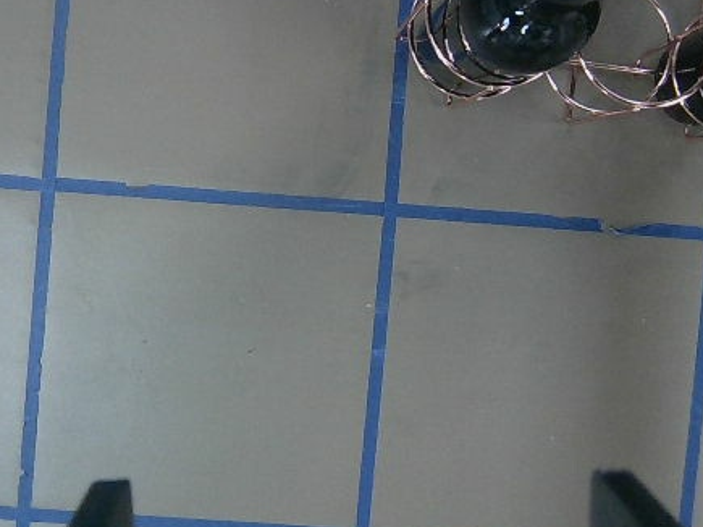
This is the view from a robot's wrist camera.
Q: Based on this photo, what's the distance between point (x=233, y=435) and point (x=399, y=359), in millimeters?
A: Approx. 131 mm
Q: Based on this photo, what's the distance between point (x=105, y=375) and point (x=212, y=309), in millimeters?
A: Approx. 90 mm
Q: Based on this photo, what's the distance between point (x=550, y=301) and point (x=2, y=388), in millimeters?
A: Approx. 397 mm
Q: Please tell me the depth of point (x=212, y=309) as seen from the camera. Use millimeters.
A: Approx. 532 mm
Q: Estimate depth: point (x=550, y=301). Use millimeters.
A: Approx. 552 mm
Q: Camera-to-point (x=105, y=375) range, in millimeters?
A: Approx. 531 mm
